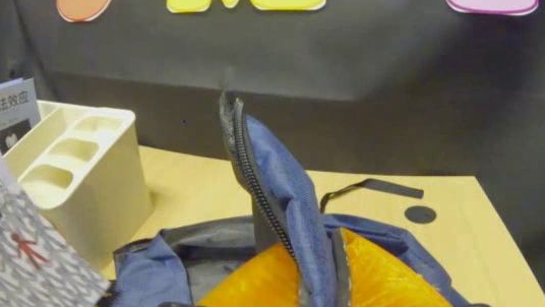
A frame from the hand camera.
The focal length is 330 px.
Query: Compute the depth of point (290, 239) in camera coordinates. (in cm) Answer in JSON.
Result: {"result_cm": 12.2}
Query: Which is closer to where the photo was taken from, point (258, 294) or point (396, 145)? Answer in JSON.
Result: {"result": "point (258, 294)"}
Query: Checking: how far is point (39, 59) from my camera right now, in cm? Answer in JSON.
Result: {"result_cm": 85.2}
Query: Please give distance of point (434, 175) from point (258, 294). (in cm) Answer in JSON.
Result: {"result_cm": 61.9}
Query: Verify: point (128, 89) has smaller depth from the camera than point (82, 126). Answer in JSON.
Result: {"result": false}
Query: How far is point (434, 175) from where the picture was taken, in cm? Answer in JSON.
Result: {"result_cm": 62.1}
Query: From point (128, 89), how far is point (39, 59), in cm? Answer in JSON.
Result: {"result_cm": 46.2}
